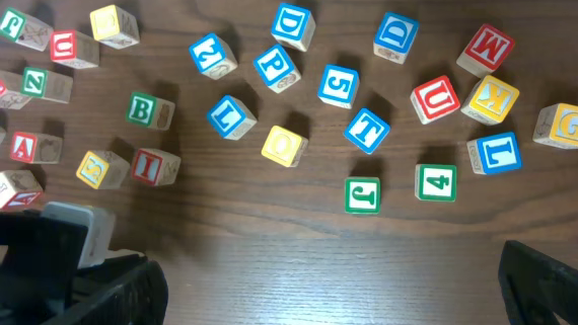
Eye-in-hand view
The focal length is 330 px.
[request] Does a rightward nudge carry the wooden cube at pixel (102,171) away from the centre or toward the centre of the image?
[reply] Toward the centre
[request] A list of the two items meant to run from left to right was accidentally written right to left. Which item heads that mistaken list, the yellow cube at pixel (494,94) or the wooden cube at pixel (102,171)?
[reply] The yellow cube
